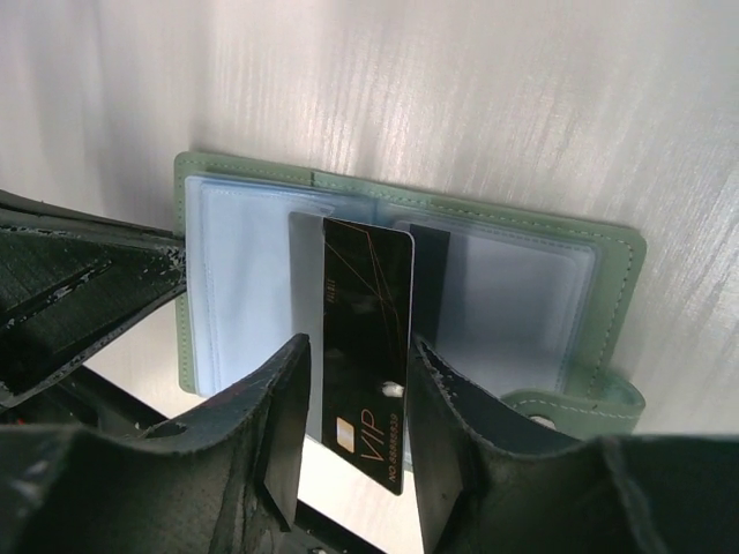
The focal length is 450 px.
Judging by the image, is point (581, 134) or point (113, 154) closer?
point (581, 134)

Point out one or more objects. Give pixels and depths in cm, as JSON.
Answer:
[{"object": "black card", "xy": [367, 312], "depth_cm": 13.9}, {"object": "card holder", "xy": [508, 289], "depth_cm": 13.5}]

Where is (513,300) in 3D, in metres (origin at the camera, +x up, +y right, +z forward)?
(-0.006, 0.043, 0.136)

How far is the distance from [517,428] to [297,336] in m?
0.080

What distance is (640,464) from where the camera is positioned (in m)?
0.032

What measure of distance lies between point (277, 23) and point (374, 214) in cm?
7.0

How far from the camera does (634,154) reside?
4.42 inches

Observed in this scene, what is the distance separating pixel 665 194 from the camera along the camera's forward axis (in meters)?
0.112

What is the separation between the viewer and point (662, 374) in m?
0.123

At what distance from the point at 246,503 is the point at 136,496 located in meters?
0.030

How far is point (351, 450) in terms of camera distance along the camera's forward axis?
156mm

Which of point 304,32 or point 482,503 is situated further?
point 304,32

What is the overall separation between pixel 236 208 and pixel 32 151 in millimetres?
149

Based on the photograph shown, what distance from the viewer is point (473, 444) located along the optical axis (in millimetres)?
64

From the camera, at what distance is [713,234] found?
110 mm

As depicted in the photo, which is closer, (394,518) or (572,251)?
(572,251)

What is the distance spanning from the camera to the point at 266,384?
9.7 centimetres

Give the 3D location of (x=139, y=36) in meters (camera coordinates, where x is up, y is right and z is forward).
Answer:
(0.095, -0.090, 0.174)
